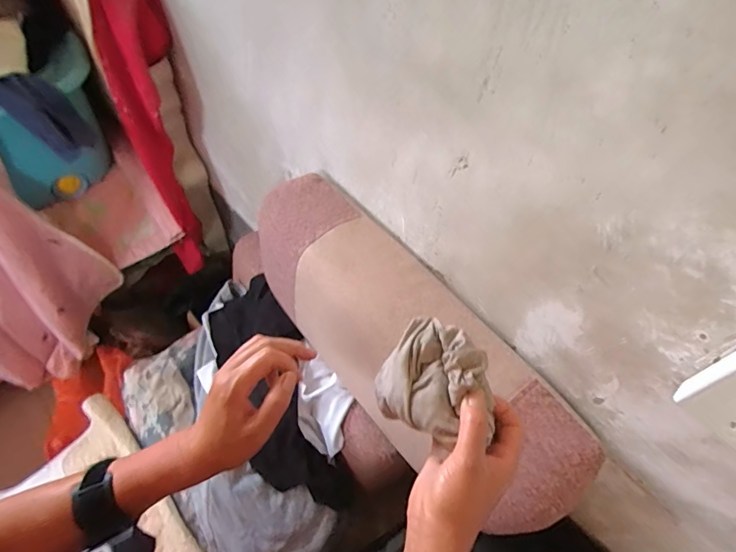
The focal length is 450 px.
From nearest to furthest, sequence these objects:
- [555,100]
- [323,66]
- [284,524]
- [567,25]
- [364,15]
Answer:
[567,25], [555,100], [364,15], [323,66], [284,524]

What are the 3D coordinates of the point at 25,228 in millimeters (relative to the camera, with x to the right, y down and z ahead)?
(-845, -118, 1055)

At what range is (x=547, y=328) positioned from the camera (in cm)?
50.0

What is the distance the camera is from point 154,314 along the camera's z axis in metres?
1.406

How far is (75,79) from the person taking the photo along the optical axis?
3.398 ft

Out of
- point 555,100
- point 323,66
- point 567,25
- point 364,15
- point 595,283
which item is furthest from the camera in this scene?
point 323,66

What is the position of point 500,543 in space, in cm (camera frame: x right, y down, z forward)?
(19.7, 40.4, 69.2)

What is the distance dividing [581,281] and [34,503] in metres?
0.528

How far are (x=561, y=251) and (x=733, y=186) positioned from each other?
5.87 inches

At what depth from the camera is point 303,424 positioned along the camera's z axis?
29.40 inches

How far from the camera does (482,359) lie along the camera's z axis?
1.288 feet

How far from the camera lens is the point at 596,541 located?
65.1cm

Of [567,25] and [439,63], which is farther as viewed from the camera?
[439,63]

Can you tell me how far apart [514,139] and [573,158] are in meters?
0.055

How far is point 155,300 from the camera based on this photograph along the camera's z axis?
1.407 m

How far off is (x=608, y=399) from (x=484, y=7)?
0.398 metres

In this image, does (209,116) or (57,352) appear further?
(57,352)

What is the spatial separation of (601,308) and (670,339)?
5.7 centimetres

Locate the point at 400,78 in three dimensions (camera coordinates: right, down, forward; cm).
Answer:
(3.3, -20.8, 47.7)

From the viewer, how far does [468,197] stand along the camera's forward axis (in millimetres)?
490

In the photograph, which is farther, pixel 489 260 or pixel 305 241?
pixel 305 241

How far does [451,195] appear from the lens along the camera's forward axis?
19.97 inches

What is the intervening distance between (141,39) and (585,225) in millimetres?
901
